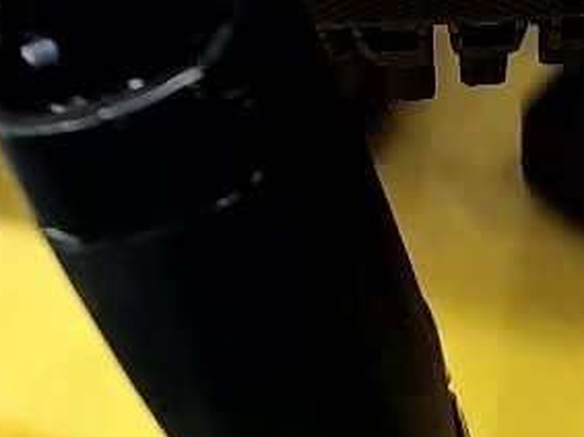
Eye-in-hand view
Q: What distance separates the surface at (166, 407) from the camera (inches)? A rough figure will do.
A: 3 inches
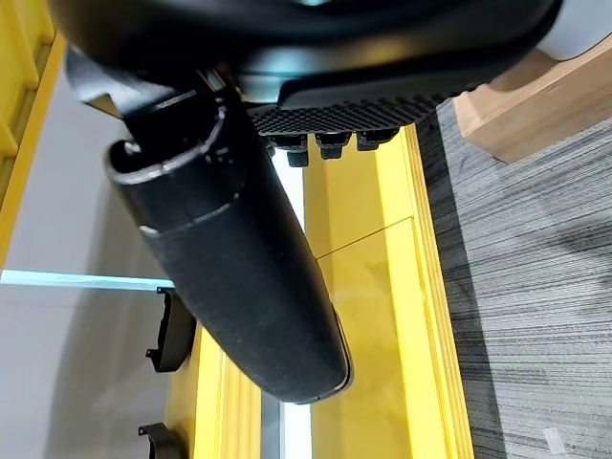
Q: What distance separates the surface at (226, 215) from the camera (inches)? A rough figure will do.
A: 3 inches
